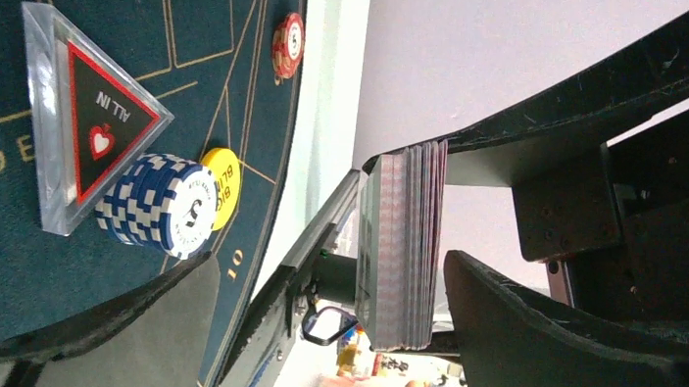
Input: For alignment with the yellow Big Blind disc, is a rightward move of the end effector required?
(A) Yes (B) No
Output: (B)
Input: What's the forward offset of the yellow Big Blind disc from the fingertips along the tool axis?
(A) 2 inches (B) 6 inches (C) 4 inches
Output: (C)
